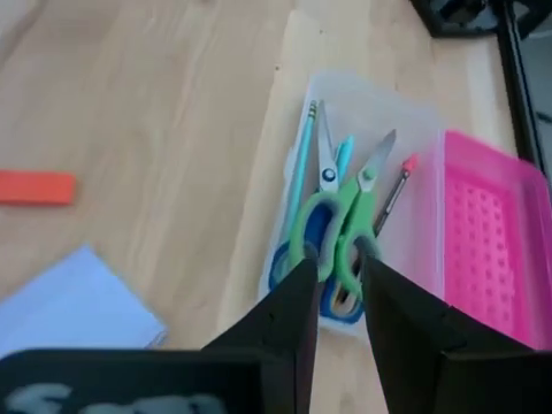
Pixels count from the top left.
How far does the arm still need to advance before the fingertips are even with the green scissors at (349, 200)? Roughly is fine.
roughly 17 centimetres
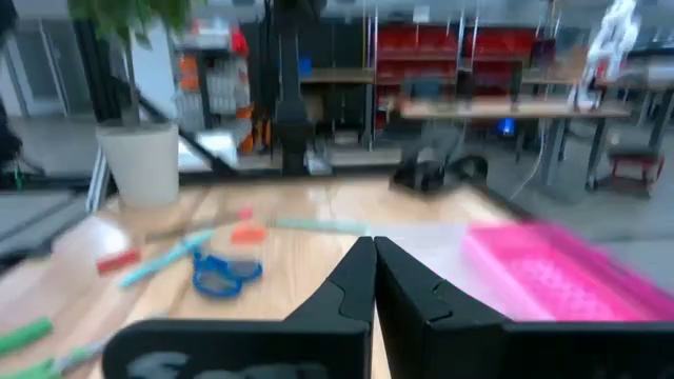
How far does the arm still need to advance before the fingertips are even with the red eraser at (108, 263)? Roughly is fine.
roughly 27 centimetres
